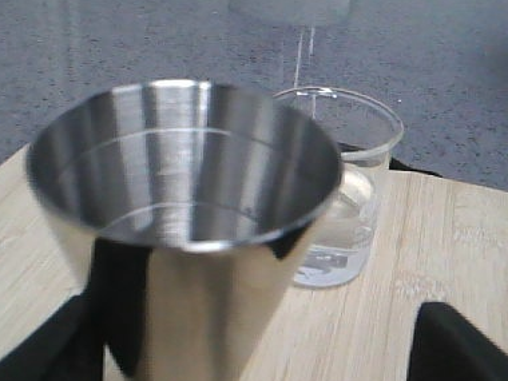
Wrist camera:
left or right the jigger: left
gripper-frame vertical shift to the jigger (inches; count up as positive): 1
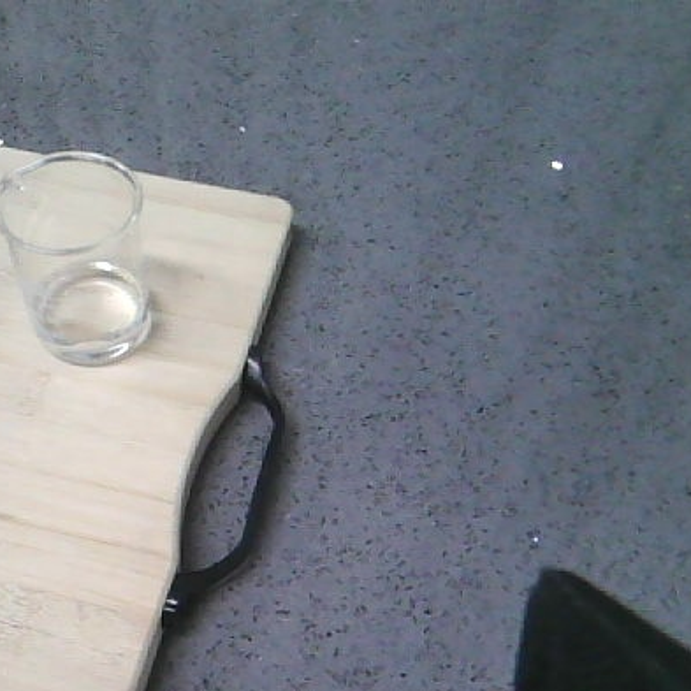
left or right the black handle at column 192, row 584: left
